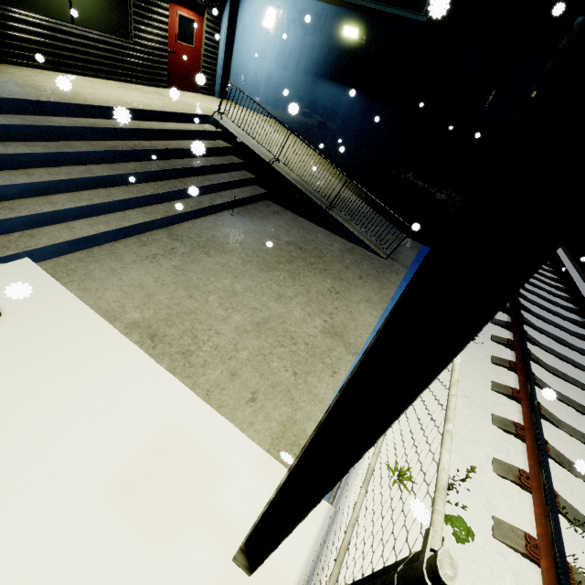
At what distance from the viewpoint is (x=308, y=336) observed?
4625 mm

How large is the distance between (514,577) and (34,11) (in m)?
12.6

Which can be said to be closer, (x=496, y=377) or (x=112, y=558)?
(x=112, y=558)

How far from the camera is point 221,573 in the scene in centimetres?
219

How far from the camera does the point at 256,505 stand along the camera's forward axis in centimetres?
258

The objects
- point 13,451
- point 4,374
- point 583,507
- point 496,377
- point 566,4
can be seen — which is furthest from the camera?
point 566,4

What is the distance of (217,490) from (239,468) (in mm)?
264

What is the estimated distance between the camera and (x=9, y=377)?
111 inches

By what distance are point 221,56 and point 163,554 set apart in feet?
45.4

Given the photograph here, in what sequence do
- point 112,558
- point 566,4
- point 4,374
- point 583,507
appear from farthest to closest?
point 566,4
point 583,507
point 4,374
point 112,558

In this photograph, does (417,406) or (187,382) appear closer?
(187,382)

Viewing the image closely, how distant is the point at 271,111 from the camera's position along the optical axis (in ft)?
36.7

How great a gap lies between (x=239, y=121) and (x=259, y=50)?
349 cm

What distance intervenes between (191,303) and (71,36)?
807 centimetres

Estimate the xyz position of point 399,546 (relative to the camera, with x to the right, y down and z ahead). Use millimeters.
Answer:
(1017, 2402, 2770)

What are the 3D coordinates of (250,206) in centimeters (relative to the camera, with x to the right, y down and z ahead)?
(-114, -236, 801)

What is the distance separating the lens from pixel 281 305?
5.04 meters

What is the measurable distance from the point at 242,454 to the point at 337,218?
6.50 m

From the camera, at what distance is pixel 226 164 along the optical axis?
800 centimetres

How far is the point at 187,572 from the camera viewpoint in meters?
2.14

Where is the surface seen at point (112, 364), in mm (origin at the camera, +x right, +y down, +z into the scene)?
(-1980, 791, 3225)

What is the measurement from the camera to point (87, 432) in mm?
2646

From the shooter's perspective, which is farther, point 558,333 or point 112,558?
point 558,333
